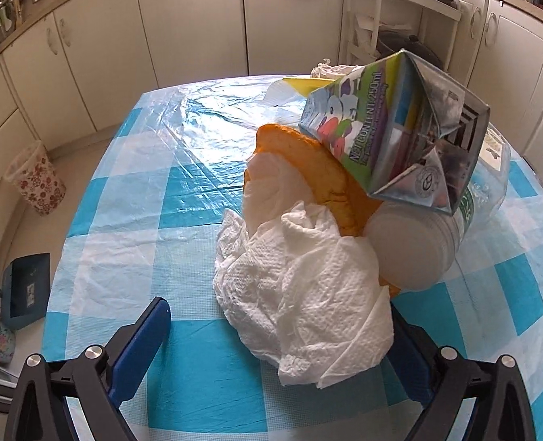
Estimate the distance from the camera to the orange peel at (311,169). Give it in millimetres. No need to be exact. -> 107 mm.
depth check: the plastic bottle at (424,245) vs the blue-checked table at (175,194), which is farther -> The blue-checked table.
Determine whether the drink carton at (395,130) or point (159,321) is closer to the camera. -> The drink carton at (395,130).
What depth does the camera see the crumpled white paper towel at (308,304) at (millimetres)? No need to be exact. -> 76 mm.
Taking depth into account, what's the distance between point (317,96) and the blue-checked table at (175,194) (millimetres)? No need to be exact. -> 109 mm.
Work out how far the crumpled white paper towel at (308,304) is from point (159,321). Give it in millimetres. No need to be exact. -> 67 mm.
The plastic bottle at (424,245) is how far from the orange peel at (311,169) (millimetres)? No need to be exact. -> 57 mm.
